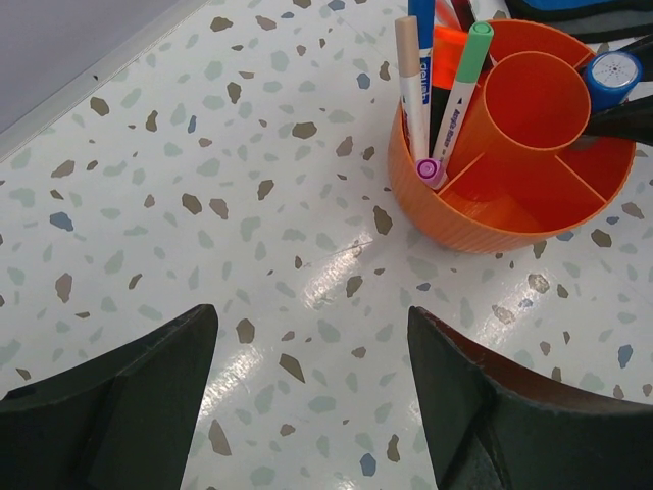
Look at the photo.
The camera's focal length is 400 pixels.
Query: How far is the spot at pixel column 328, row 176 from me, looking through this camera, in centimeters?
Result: It's 33.4 cm away.
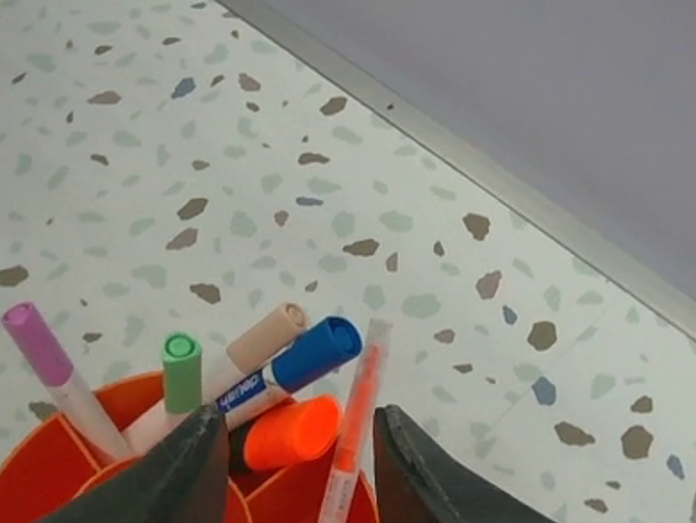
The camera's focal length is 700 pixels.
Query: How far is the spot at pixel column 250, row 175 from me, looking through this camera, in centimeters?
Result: It's 44.0 cm away.
